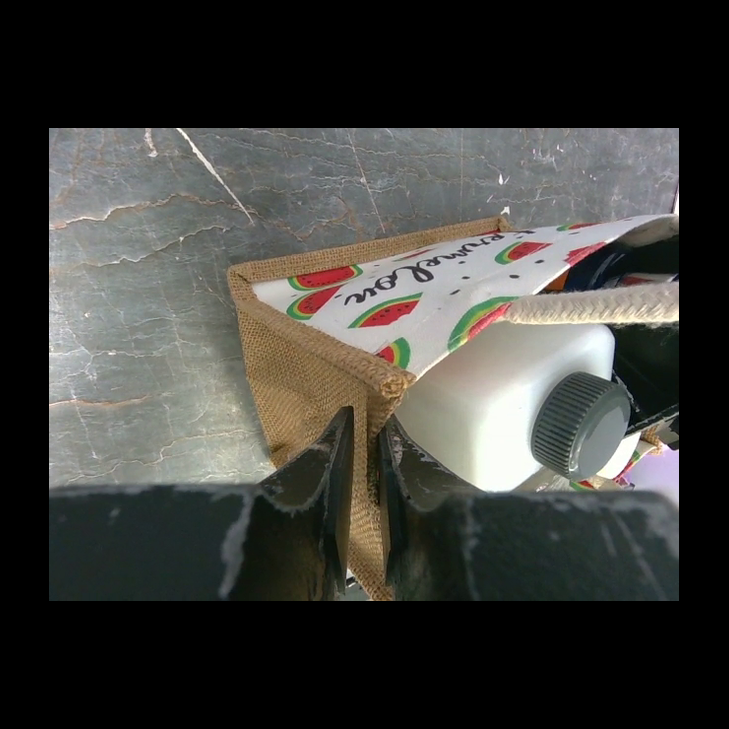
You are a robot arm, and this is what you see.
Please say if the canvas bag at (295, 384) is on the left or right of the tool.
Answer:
Left.
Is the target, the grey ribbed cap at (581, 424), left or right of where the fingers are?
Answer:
Right.
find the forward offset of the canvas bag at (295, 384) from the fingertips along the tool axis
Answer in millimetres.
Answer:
29 mm.
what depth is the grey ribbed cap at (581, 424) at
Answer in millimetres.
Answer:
114 mm.
